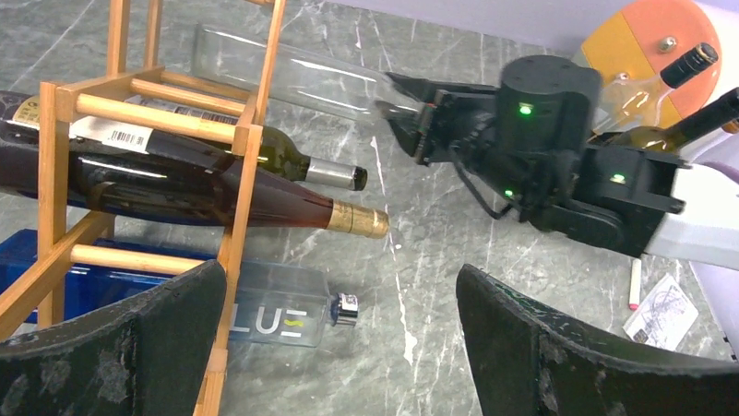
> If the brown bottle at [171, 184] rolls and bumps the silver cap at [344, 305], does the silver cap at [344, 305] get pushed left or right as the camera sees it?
Right.
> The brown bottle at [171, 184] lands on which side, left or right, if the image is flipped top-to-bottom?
Left.
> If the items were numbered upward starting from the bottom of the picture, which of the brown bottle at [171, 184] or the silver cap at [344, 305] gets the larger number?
The brown bottle.
